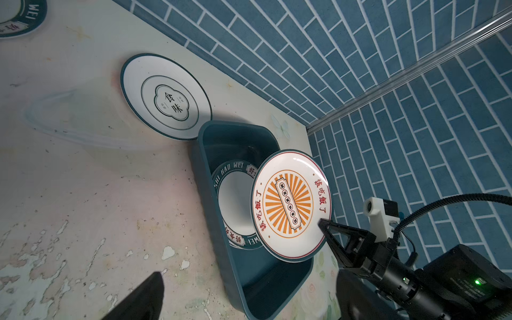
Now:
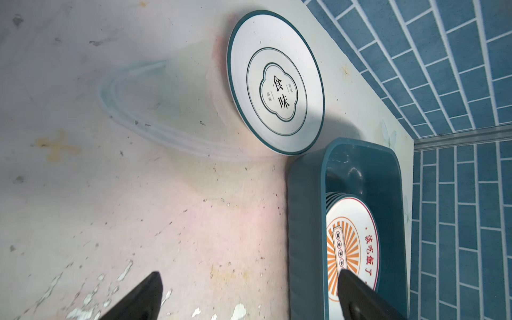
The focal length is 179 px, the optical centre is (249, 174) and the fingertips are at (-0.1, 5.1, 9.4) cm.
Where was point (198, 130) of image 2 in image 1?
[108, 132]
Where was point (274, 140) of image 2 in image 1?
[172, 132]
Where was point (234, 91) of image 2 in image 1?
[130, 103]
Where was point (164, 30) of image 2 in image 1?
[68, 72]
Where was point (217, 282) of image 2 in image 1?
[144, 232]
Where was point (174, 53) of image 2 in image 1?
[78, 86]
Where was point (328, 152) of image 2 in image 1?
[203, 129]
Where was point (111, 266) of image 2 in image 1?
[50, 224]
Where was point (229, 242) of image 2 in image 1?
[149, 204]
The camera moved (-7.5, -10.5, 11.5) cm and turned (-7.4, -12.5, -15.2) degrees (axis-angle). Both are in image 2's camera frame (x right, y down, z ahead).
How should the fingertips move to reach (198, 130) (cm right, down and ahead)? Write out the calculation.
Match in image 1: (108, 132)
Lens distortion: small
With the camera's turn undone = (108, 132) rotated by (7.4, 12.5, 15.2) degrees = (174, 85)
Parallax in y = 85 − 130 = -45 px
Pixels from centre = 85 − 174 = -89 px
Depth = (focal length × move down − pixels from centre × move ahead) ÷ parallax = (179 × (-10.5) − (-89) × 11.5) ÷ (-45) = (-1879.5 − (-1023.5)) ÷ (-45) = -856 ÷ (-45) = 19.0 cm
Right of the camera ≈ -5.5 cm
Down from the camera ≈ -4.4 cm
From the fingertips = (right, down, depth) − fingertips = (-5.5, -4.4, 19.0) − (-0.1, 5.1, 9.4) = (-5.4, -9.5, 9.6) cm
Between the fingers? no
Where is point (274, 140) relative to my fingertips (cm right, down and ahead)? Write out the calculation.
Match in image 1: (172, 132)
Lens distortion: small
With the camera's turn undone = (172, 132) rotated by (7.4, 12.5, 15.2) degrees = (228, 97)
Parallax in x = 228 − 274 = -46 px
Pixels from centre = 228 − 249 = -21 px
Depth = (focal length × move right − pixels from centre × move ahead) ÷ parallax = (179 × (-7.5) − (-21) × 11.5) ÷ (-46) = (-1342.5 − (-241.5)) ÷ (-46) = -1101 ÷ (-46) = 23.9 cm
Right of the camera ≈ 3.4 cm
Down from the camera ≈ -4.2 cm
From the fingertips = (right, down, depth) − fingertips = (3.4, -4.2, 23.9) − (-0.1, 5.1, 9.4) = (3.5, -9.3, 14.5) cm
Between the fingers? no
